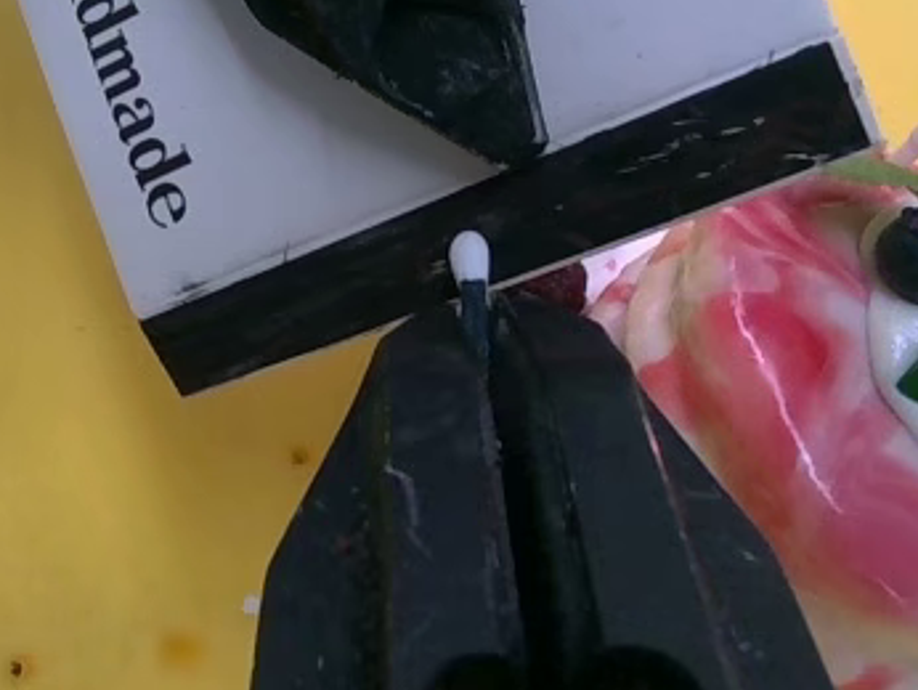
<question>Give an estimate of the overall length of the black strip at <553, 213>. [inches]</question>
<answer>Approximately 3.4 in.</answer>
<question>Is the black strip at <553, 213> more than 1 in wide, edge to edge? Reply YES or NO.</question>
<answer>NO.</answer>
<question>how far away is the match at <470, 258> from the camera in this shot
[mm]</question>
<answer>Somewhere near 112 mm.</answer>
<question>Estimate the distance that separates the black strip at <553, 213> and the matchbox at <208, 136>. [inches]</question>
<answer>The distance is about 1.6 in.</answer>
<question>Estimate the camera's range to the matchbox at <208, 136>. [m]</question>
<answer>0.122 m.</answer>
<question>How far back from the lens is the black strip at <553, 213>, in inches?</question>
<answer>4.5 in or so.</answer>
